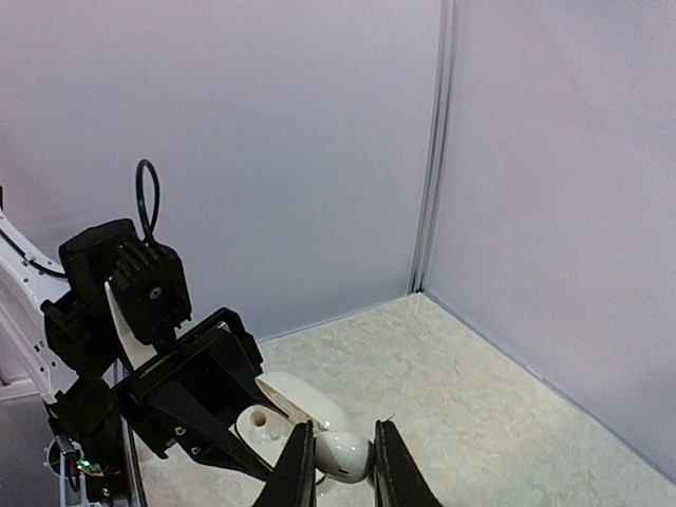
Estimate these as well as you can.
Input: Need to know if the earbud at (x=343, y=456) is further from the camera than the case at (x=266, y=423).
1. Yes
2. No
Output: 2. No
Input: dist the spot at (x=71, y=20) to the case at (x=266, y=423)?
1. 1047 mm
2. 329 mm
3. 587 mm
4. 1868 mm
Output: 3. 587 mm
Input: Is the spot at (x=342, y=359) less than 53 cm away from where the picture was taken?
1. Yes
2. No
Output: 2. No
